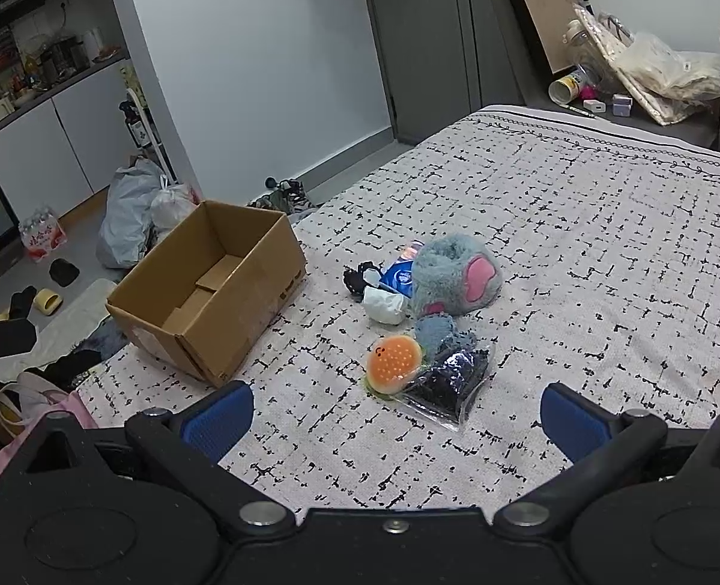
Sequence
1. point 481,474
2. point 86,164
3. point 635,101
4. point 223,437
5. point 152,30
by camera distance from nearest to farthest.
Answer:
point 223,437, point 481,474, point 635,101, point 152,30, point 86,164

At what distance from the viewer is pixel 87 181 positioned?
2207 mm

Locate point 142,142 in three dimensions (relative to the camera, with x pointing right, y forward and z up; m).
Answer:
(-0.878, 1.566, 0.585)

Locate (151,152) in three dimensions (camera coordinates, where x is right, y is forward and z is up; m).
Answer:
(-0.856, 1.623, 0.555)

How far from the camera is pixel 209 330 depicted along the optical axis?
0.436 meters

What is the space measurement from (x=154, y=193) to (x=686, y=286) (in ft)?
5.420

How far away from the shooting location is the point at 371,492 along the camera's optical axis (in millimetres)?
349

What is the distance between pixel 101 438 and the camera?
0.080 m

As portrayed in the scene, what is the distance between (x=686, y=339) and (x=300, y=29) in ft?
5.312

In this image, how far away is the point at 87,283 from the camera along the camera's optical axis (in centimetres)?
165.9

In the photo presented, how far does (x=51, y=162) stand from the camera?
2.011 m

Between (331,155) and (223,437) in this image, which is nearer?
(223,437)

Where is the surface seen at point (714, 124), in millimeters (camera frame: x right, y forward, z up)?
(776, 708, 369)

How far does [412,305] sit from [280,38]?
1386mm

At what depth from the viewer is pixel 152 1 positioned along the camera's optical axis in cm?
108.2

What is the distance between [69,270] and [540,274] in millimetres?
1990

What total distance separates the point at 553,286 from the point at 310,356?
0.268 metres

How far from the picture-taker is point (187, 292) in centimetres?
58.8

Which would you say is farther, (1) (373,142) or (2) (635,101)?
(1) (373,142)

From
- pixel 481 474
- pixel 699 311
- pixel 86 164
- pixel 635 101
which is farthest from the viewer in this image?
pixel 86 164

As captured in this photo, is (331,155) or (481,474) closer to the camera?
(481,474)

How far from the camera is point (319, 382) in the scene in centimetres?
45.4

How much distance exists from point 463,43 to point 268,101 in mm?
740
